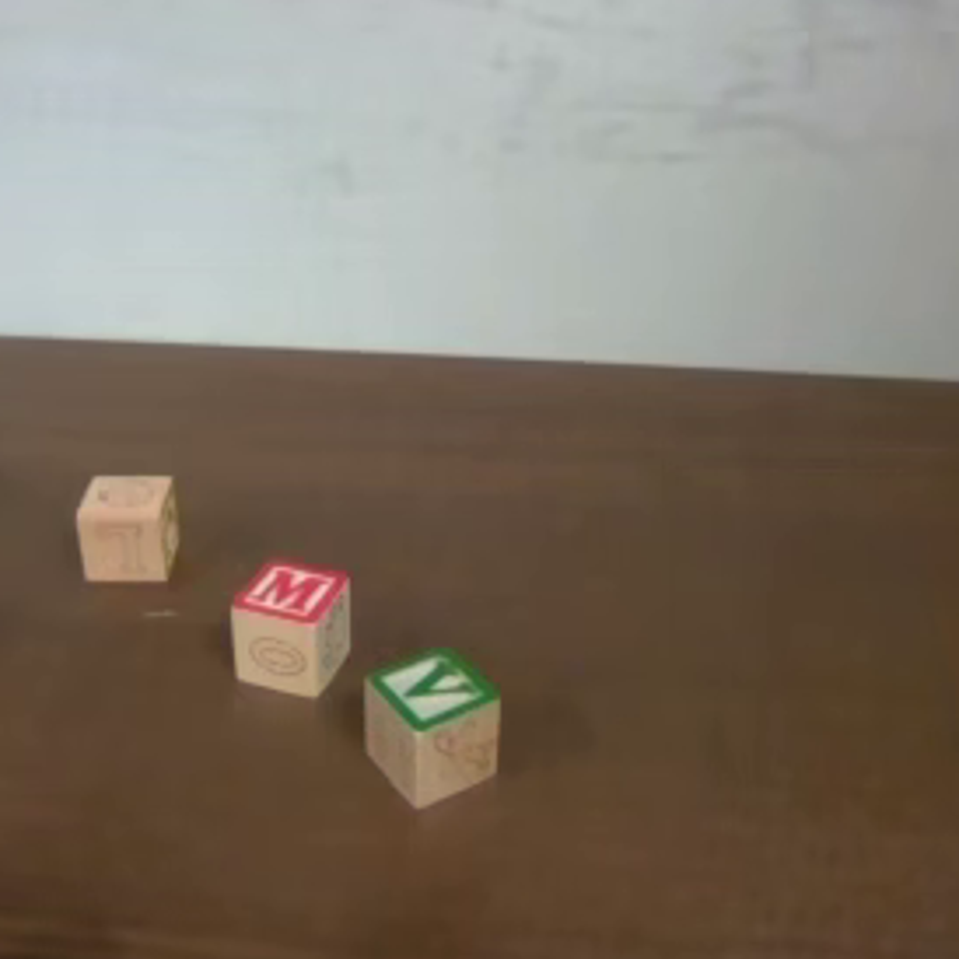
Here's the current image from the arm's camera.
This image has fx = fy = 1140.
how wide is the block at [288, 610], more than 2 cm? yes
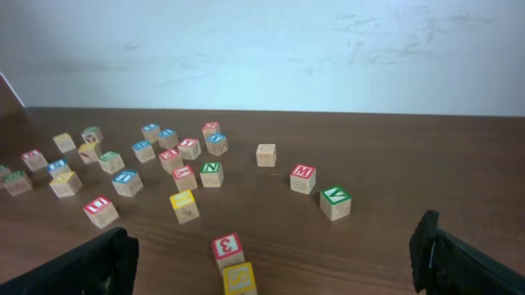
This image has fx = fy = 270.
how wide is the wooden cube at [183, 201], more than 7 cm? no
